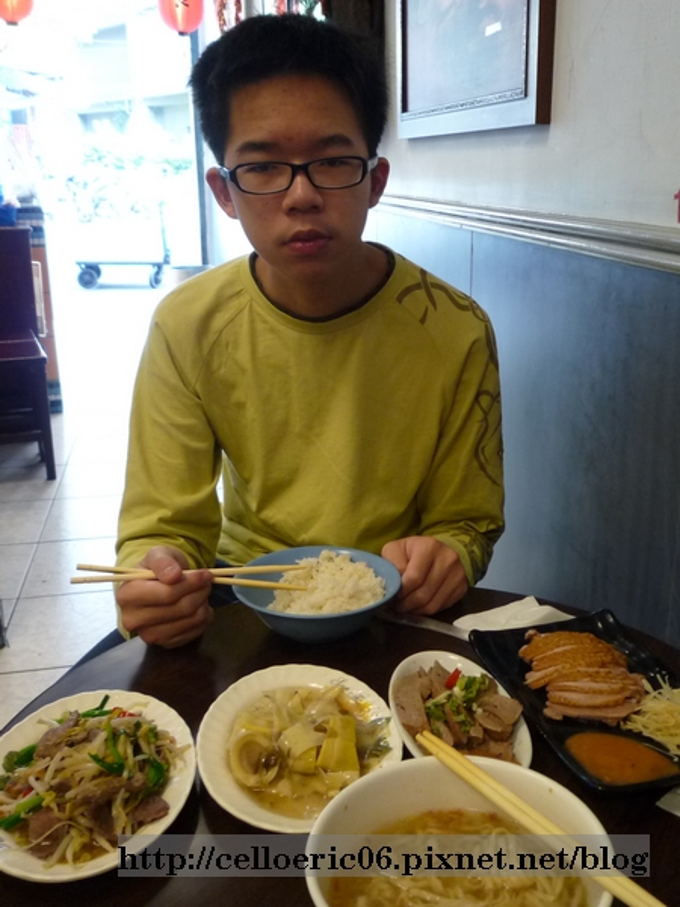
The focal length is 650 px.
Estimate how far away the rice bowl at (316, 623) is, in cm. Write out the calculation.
Edge pixels: (232, 589), (399, 589)
Real size ≈ 15.0 cm
Size in pixels = 399 − 232 = 167 px
Distance from the camera = focal length × real size / size in pixels = 650 × 15.0 / 167 = 58.4 cm
